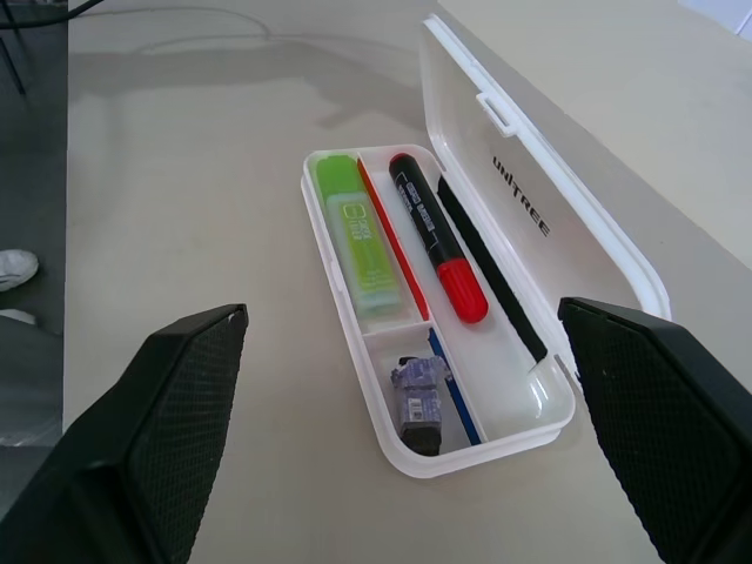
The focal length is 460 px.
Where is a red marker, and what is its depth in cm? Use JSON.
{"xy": [450, 263], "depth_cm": 25.0}
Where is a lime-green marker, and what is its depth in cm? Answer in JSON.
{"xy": [361, 252], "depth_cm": 25.0}
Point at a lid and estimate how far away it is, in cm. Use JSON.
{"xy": [670, 411], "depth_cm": 6.6}
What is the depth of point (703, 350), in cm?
7.0
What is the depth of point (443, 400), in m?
0.211
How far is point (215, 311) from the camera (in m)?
0.093
